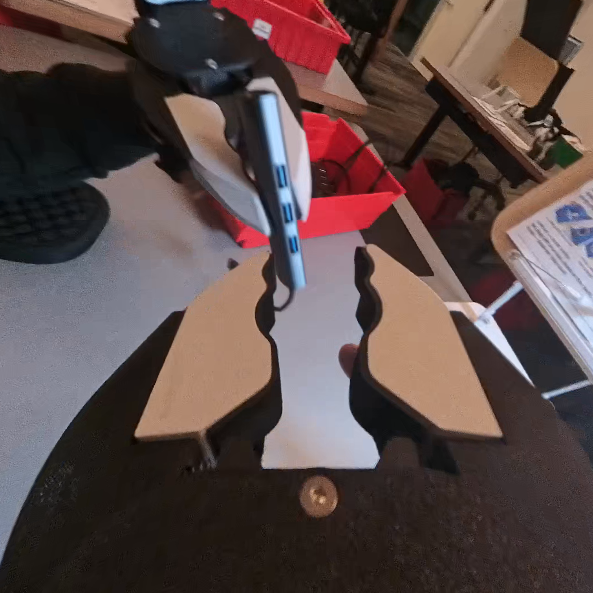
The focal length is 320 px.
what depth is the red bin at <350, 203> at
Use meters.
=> 0.464
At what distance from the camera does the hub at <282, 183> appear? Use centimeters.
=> 15.7
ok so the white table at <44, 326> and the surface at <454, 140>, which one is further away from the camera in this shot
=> surface at <454, 140>
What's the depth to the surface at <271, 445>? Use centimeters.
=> 32.9
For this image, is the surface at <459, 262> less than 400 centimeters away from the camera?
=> yes
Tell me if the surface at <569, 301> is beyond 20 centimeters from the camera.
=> yes
